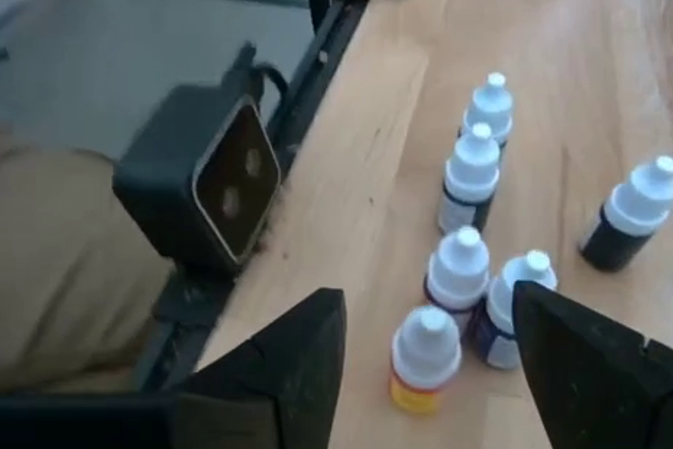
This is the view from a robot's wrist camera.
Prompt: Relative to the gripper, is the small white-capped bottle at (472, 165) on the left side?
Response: Nope.

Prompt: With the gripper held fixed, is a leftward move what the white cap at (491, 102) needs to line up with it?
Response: Yep.

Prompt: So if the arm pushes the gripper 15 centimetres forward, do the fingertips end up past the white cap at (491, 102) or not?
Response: Yep.

